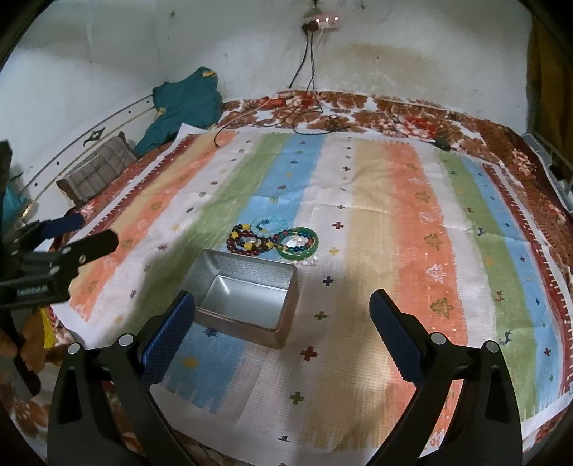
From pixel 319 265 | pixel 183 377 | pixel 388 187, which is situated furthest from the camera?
pixel 388 187

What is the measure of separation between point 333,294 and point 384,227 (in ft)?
0.560

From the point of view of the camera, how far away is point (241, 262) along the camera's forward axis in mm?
304

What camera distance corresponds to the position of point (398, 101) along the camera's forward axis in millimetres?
775

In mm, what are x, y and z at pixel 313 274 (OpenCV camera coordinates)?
(42, 61, 335)

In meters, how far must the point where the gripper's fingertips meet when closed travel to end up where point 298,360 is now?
0.161

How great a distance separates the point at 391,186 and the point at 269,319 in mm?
398

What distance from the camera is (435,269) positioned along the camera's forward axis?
31.1 centimetres

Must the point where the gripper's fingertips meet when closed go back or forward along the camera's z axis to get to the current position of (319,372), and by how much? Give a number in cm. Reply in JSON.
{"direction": "forward", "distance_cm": 9.4}

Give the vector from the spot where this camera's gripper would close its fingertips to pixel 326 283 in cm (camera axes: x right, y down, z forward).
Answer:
(5.9, 3.6, 19.2)

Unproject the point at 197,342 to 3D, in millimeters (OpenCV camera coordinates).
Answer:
(-125, 151, 265)

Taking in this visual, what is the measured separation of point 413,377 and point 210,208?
1.593 feet

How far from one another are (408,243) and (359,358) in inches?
8.83

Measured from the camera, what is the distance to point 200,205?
488mm

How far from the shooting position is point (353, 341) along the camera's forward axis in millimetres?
251

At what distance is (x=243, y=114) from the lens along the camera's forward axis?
909 millimetres

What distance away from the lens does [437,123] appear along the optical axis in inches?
26.55

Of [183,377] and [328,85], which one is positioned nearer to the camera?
[183,377]

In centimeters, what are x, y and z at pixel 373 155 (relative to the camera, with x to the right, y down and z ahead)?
(25.8, -23.4, 58.4)

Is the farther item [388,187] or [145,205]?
[145,205]

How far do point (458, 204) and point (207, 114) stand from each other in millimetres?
1053

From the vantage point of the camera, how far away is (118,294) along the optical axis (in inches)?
12.73

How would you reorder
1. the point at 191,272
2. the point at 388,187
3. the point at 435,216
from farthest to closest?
the point at 388,187
the point at 435,216
the point at 191,272

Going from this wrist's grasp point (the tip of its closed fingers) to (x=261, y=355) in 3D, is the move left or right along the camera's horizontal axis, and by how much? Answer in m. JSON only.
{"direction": "left", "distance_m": 0.032}

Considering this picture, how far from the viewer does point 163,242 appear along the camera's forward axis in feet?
1.359

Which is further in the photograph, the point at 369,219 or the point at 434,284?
the point at 369,219

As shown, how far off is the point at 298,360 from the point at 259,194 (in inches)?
14.24
